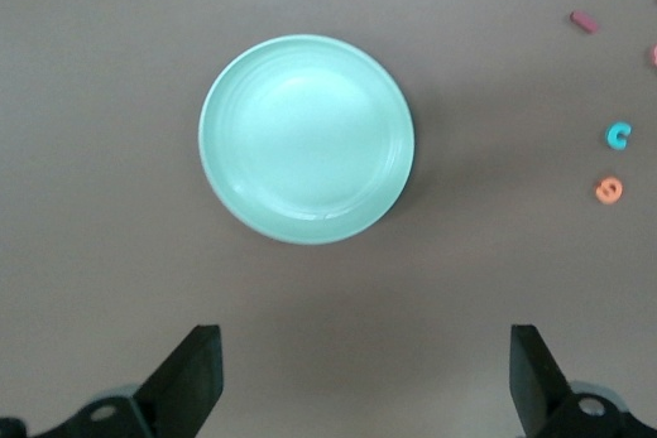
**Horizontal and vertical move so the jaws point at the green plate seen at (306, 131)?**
7.7 cm left, 5.3 cm up

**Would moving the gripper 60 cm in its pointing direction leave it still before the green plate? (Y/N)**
N

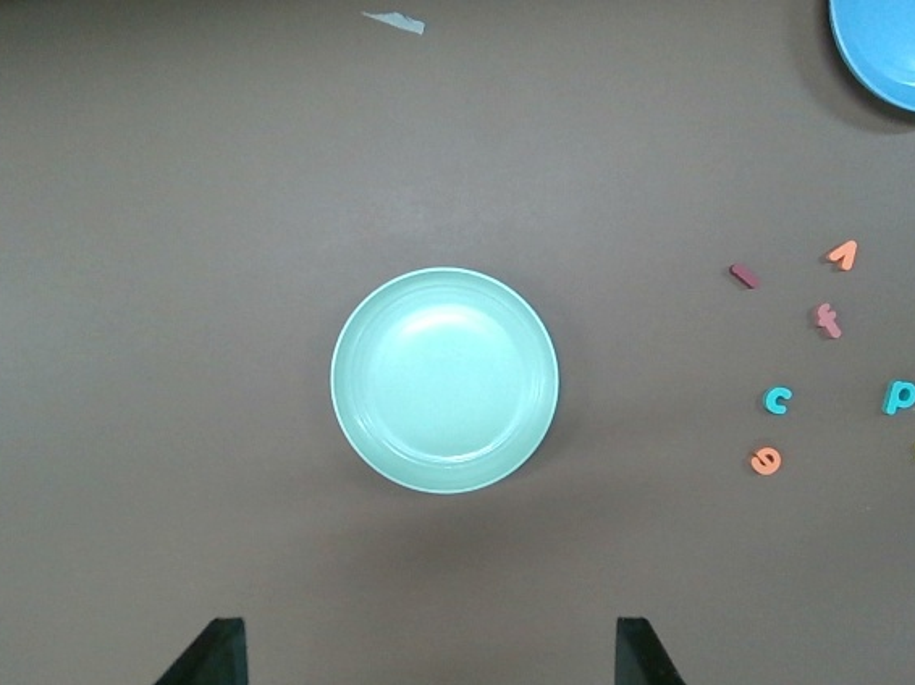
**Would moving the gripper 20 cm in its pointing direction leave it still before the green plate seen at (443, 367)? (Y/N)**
Y

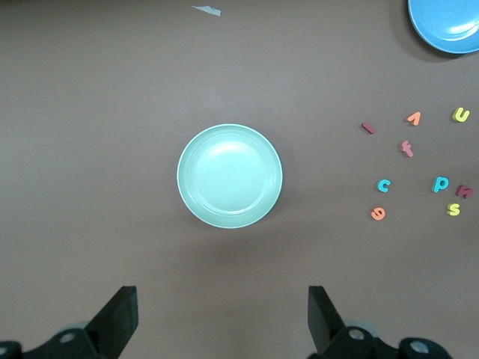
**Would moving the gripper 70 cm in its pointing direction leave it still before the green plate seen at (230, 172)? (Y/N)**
N

